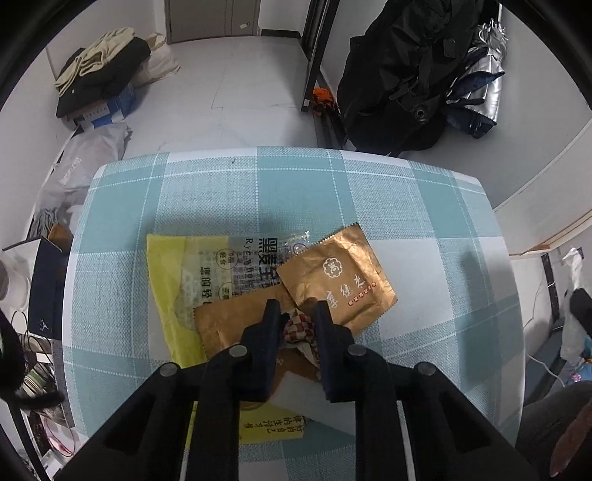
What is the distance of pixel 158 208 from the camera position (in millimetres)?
137

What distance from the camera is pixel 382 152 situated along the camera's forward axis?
0.384 metres

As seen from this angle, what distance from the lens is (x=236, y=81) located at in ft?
2.928

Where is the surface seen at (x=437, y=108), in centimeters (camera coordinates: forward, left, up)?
(23.9, -21.3, 21.5)

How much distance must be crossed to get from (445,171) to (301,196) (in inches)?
6.89

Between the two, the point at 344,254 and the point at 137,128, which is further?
the point at 137,128

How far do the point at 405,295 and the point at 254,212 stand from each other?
0.119m

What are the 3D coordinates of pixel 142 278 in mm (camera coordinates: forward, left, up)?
(119, 96, -16)

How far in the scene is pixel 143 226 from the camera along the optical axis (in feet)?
0.429

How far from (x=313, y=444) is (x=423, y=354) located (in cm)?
9.6

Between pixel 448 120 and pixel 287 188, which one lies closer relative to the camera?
pixel 287 188

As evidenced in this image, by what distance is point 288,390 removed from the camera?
0.101 meters

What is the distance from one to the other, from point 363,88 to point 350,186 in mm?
274

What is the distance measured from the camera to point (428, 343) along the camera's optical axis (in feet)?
0.441

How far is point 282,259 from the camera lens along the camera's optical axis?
0.135 metres

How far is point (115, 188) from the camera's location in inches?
5.34

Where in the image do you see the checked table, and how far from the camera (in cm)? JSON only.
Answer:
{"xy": [207, 192], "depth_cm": 14.7}

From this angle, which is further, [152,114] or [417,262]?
[152,114]
